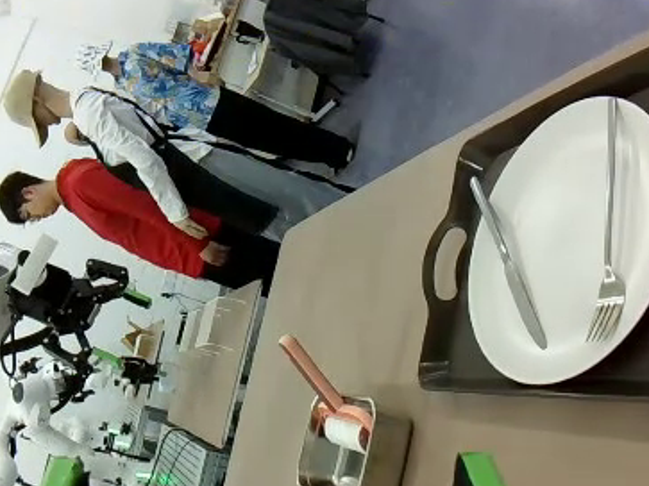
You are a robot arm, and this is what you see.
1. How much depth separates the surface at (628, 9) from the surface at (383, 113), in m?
The depth of the surface at (383, 113) exceeds that of the surface at (628, 9) by 1.80 m.
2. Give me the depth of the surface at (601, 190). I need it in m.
The estimated depth of the surface at (601, 190) from the camera is 0.51 m.
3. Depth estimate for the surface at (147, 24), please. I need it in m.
The surface at (147, 24) lies at roughly 4.52 m from the camera.
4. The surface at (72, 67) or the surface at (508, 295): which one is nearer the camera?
Looking at the surface at (72, 67) and the surface at (508, 295), what sits nearer the lens is the surface at (508, 295).
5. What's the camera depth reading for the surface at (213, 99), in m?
Measured from the camera, the surface at (213, 99) is 3.85 m away.
